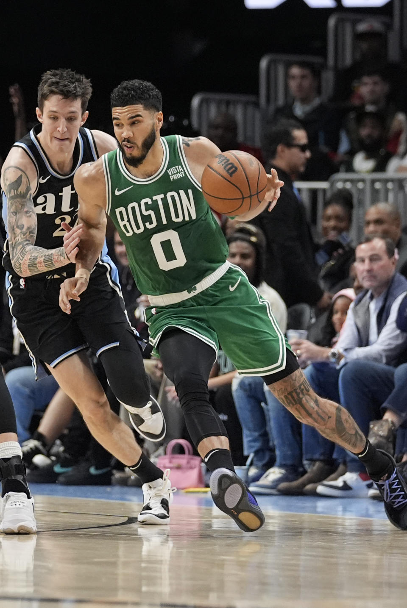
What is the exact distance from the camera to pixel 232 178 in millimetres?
8281

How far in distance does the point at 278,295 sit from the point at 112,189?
5.39 m

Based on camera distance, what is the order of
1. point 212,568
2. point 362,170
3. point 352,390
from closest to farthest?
point 212,568 → point 352,390 → point 362,170

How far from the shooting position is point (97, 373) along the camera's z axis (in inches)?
585

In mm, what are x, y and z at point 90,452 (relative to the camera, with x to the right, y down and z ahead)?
(-918, 1201, 15148)

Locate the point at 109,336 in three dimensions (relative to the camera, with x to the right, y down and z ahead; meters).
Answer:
(-0.47, 0.16, 9.33)

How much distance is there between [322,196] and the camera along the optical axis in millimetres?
19344

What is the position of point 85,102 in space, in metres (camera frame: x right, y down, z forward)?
(-0.60, -1.03, 9.54)

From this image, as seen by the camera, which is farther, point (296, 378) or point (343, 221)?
point (343, 221)

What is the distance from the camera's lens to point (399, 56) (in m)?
24.8

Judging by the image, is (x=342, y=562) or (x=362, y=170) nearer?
(x=342, y=562)

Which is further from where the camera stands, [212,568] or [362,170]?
[362,170]

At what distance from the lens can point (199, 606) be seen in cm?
526

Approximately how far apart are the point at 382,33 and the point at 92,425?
51.8 feet

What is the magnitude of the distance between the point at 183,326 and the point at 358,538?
1260mm

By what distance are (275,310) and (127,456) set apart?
4066 mm

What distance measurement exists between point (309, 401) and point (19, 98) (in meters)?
10.8

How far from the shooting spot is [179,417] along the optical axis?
14.3 metres

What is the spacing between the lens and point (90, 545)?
7641 mm

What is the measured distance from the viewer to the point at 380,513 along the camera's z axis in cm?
1070

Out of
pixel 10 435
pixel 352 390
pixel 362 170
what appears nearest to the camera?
pixel 10 435

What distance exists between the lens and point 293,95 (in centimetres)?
2334

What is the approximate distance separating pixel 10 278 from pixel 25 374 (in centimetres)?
588
